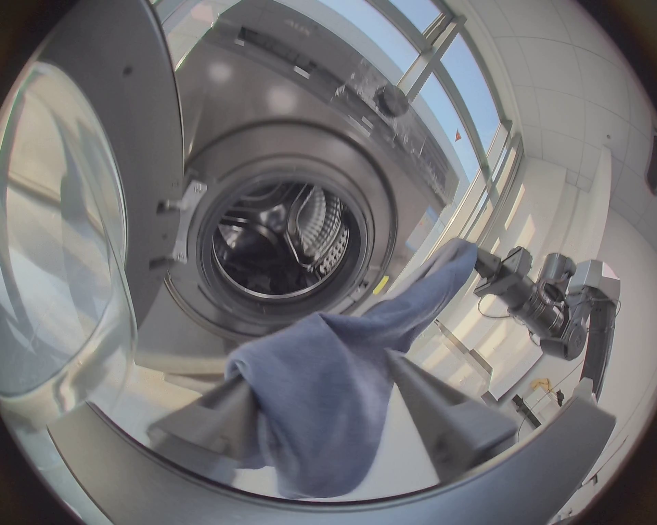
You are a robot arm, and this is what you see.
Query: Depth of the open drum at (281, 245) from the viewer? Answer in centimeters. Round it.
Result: 58
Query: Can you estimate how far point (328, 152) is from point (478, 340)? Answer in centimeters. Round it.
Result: 265
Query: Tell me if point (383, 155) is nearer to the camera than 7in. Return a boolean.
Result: false
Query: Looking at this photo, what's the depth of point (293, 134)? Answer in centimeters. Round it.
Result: 21
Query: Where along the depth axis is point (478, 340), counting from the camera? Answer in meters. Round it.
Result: 1.71
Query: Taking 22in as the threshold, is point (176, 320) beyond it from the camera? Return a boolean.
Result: false
